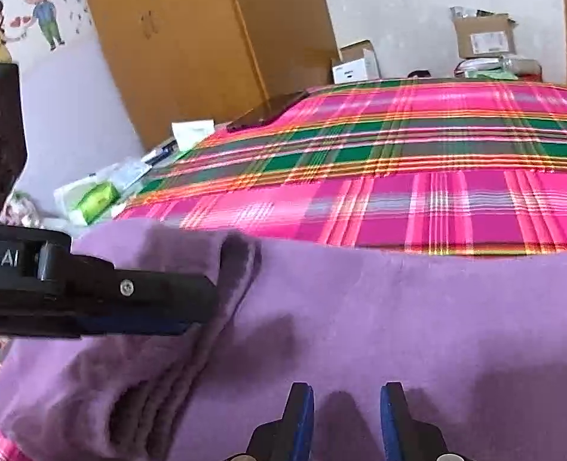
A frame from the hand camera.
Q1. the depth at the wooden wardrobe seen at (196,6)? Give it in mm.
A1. approximately 1064 mm

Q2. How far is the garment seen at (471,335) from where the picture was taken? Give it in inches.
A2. approximately 5.3 in

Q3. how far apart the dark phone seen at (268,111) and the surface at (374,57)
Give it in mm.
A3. approximately 1064 mm

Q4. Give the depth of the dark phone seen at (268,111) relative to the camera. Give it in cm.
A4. approximately 58.3 cm

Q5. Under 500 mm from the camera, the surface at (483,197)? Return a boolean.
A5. true

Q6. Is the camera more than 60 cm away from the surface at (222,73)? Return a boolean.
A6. true

